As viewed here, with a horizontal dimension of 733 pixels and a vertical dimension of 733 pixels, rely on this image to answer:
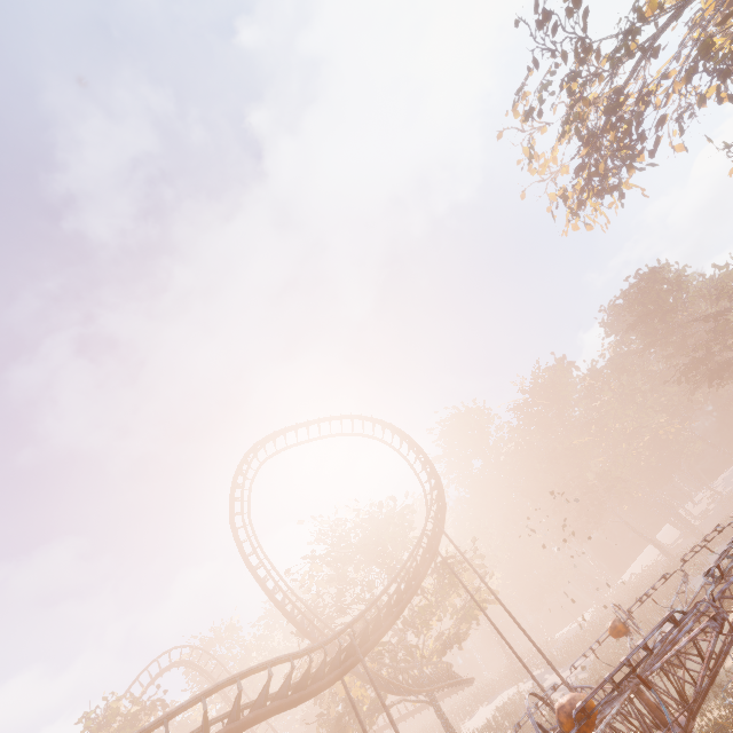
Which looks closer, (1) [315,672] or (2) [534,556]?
(1) [315,672]

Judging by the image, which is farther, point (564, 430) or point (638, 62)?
point (564, 430)

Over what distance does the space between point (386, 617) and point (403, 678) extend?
12.6 metres

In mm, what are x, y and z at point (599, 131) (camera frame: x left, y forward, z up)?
(-15551, 24453, 15703)

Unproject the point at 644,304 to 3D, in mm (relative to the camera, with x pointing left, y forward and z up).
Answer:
(-39525, 52156, 8883)

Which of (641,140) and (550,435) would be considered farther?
(550,435)

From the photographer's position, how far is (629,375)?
2832 inches

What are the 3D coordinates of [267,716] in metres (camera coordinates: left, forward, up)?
(3.28, 12.13, -11.58)

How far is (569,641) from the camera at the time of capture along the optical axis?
4456cm

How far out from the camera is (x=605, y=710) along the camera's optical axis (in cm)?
755

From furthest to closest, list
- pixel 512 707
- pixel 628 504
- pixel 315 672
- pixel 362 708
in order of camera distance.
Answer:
pixel 628 504 > pixel 512 707 > pixel 362 708 > pixel 315 672

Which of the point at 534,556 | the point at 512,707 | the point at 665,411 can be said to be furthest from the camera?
the point at 665,411

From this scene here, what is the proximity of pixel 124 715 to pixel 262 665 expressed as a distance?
70.5 ft

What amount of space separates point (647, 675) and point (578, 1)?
27464mm

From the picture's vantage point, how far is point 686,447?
248 feet

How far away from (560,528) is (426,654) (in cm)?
3798

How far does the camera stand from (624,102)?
23.0 m

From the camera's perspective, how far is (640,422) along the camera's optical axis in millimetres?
61781

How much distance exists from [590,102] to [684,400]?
65.4m

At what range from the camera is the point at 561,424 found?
67750mm

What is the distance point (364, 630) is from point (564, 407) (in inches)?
2371

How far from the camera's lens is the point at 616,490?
54.1m

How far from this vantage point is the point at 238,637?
6500 centimetres
